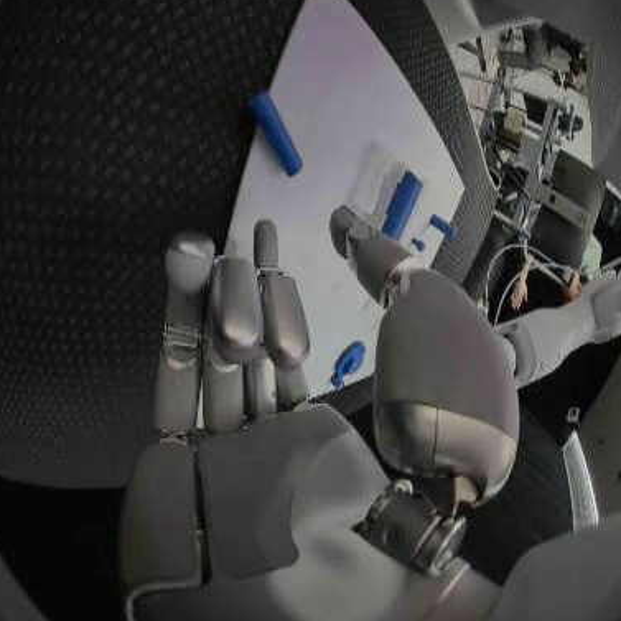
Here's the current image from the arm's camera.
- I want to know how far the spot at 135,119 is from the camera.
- 0.086 m
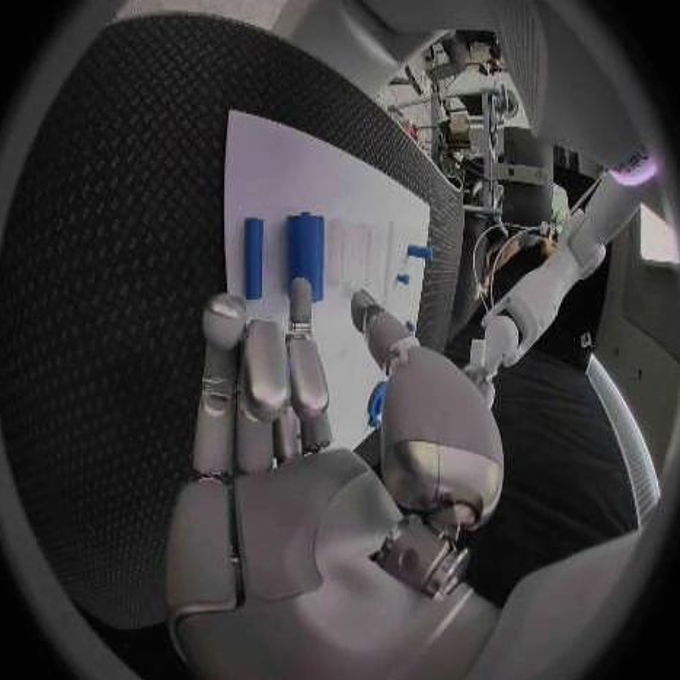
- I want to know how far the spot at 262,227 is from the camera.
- 0.132 m
